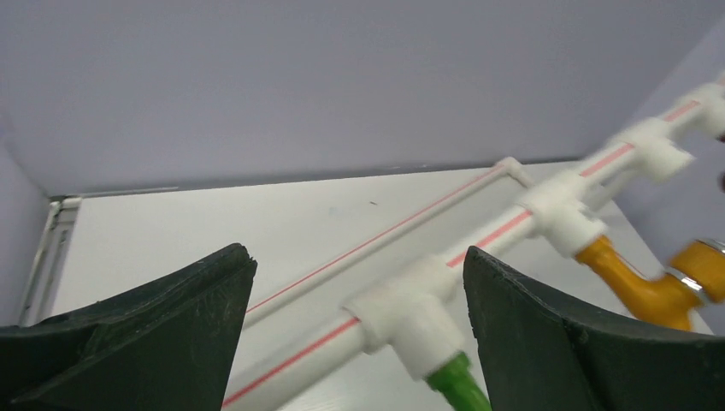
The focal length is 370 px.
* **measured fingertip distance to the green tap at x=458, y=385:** 10.7 centimetres
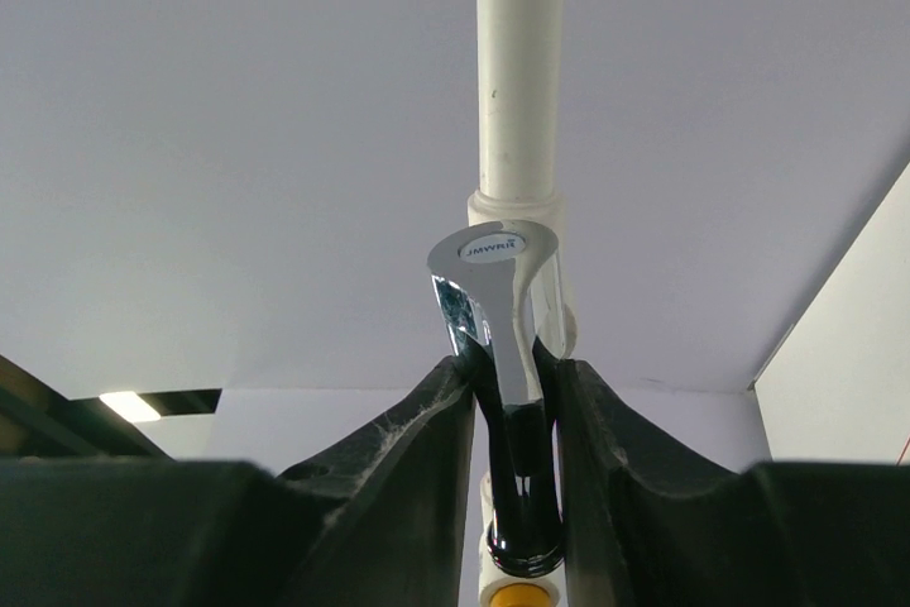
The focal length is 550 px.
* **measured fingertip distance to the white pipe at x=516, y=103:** 8.6 centimetres
